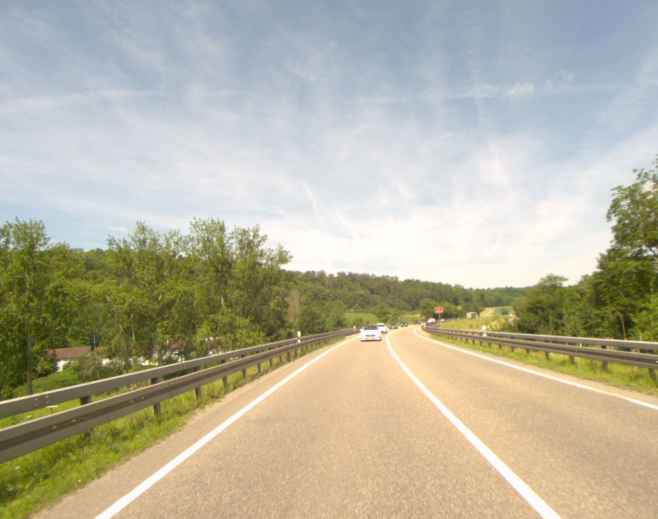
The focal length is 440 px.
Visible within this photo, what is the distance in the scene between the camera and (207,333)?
2167 inches

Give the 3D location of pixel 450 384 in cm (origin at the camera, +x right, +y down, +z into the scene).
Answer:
(323, 332, 1125)

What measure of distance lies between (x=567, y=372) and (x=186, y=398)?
10372 millimetres

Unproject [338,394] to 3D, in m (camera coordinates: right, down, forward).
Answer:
(0.24, 3.23, 10.25)

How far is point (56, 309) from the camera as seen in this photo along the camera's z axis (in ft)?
200

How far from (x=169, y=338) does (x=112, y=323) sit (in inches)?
352

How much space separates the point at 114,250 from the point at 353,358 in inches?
1856

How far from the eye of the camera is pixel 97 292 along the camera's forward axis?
57.3m

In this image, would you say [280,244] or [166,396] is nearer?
[166,396]

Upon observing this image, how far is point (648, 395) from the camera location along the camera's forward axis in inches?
336

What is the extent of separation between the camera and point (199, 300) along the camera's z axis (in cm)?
6009

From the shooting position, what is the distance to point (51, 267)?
63955 millimetres

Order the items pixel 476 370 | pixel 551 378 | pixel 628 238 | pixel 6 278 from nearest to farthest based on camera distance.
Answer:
pixel 551 378 → pixel 476 370 → pixel 628 238 → pixel 6 278

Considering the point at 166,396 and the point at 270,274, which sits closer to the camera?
the point at 166,396

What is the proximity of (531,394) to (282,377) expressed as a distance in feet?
25.4

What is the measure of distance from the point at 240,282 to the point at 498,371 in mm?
50121

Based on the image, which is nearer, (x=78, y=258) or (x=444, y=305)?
(x=444, y=305)

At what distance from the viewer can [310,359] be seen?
2093 centimetres

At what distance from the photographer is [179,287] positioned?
185ft

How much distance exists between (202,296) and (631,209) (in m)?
50.2

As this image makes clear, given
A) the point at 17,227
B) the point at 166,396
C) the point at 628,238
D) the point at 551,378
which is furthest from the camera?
the point at 17,227

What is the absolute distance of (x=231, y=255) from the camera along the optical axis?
205 feet

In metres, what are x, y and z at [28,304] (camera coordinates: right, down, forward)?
(-37.87, 6.04, 57.94)
